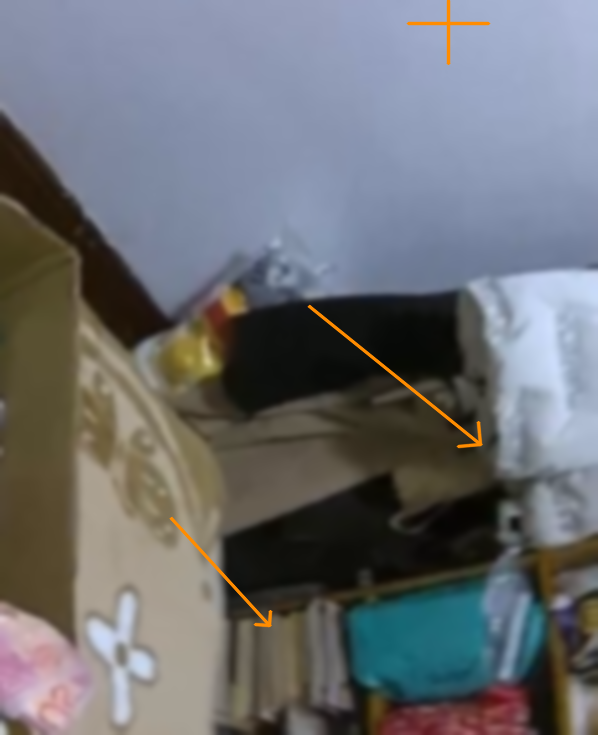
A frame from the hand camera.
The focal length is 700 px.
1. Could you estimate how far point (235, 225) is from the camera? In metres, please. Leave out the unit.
1.40
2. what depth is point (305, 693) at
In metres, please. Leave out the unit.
1.14
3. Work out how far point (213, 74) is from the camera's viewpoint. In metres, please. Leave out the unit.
1.18
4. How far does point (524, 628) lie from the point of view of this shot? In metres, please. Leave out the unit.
1.07
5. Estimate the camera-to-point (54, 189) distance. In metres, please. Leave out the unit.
1.32
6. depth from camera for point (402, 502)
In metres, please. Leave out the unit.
1.30
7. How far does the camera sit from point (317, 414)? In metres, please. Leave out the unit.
1.31
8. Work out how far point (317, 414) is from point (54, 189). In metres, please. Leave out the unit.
0.68
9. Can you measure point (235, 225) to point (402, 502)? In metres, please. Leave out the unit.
0.63
